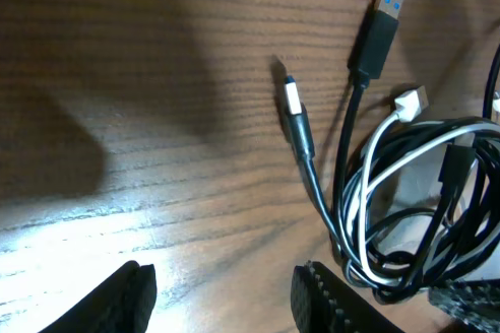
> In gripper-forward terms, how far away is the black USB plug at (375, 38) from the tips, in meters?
0.089
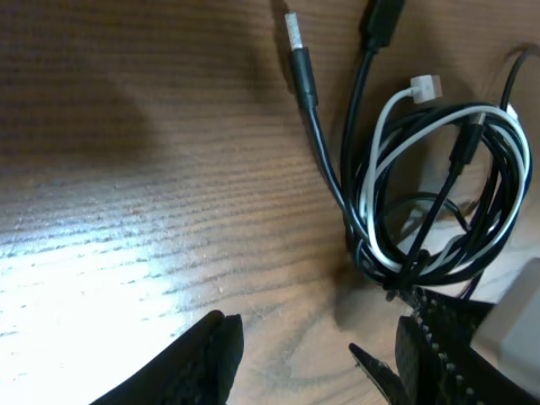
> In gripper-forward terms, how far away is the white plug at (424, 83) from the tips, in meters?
0.134
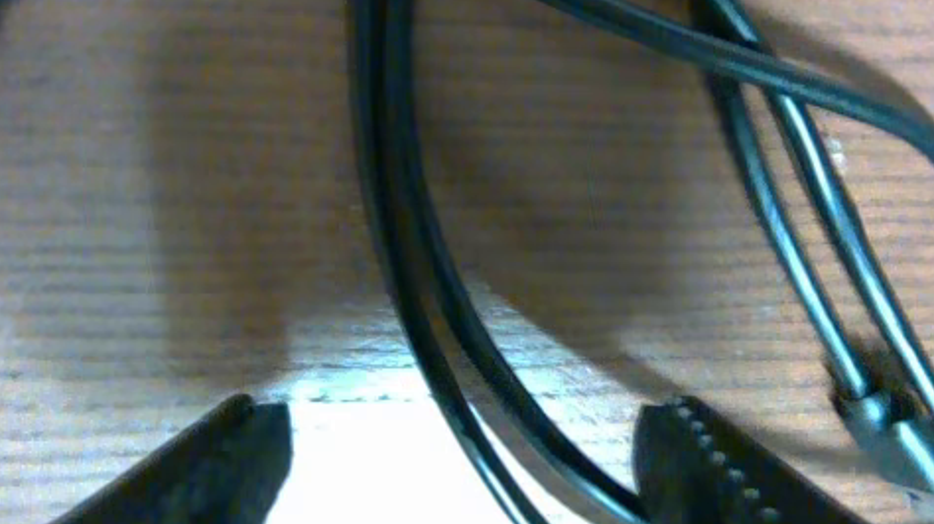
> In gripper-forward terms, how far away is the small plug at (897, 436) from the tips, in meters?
0.020
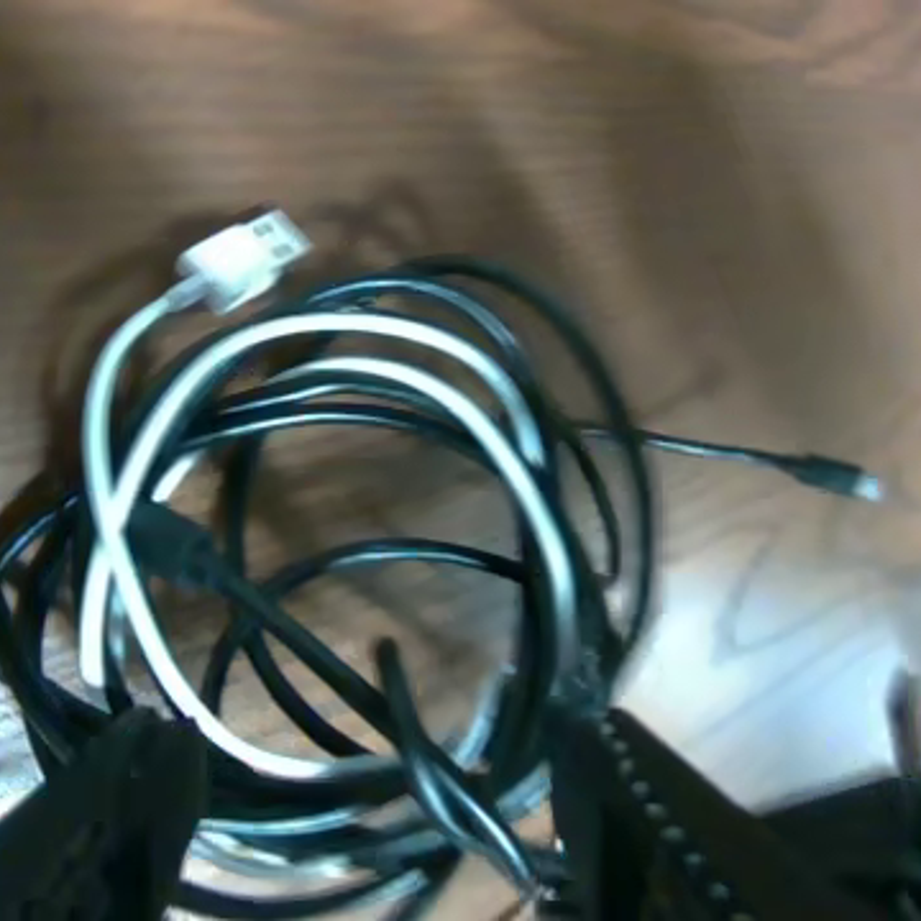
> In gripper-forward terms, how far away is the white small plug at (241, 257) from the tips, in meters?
0.101
